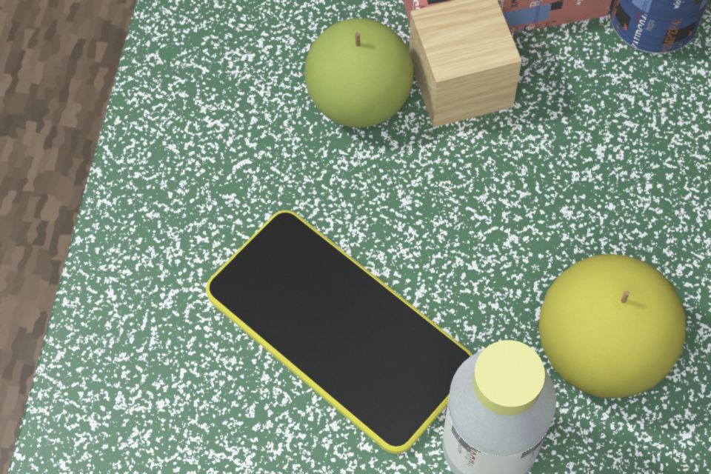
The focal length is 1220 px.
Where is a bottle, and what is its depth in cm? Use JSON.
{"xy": [498, 411], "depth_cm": 52.7}
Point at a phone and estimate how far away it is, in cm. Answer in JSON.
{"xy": [339, 329], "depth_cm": 64.6}
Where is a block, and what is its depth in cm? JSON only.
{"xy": [464, 59], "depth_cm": 66.8}
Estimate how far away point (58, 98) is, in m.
1.60
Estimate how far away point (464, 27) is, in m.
0.68
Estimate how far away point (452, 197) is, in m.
0.69
